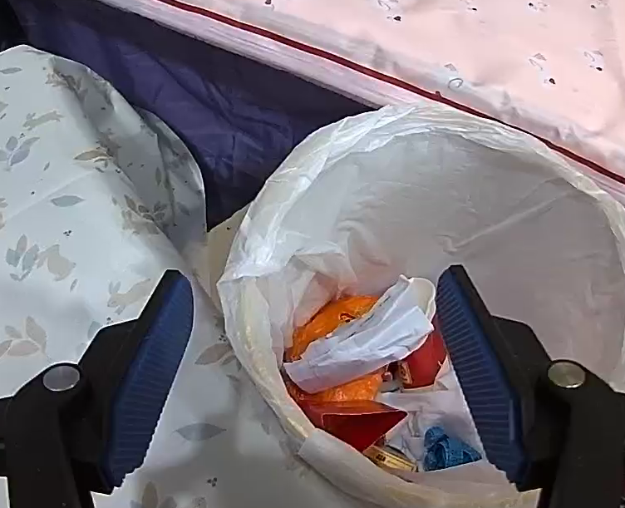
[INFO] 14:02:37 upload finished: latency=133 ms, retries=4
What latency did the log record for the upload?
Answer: 133 ms
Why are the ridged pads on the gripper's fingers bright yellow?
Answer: The ridged pads aren't yellow; they are dark blue.
Is the spot at pixel (467, 106) set back farther from the camera than the point at pixel (377, 334)? (yes/no)
Answer: no
Along the viewing direction, how far away is the spot at pixel (384, 27)?
Answer: 33.6 centimetres
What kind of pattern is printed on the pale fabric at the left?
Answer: Leaves and small animal shapes
Please give distance of the white plastic liner at pixel (510, 184) from the point at pixel (377, 334).
Answer: 14.5 centimetres
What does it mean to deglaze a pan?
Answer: Loosening browned bits with liquid
So how far away from us is the spot at pixel (343, 149) in this picture?
Answer: 30.5 centimetres
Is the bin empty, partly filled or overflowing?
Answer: Partly filled
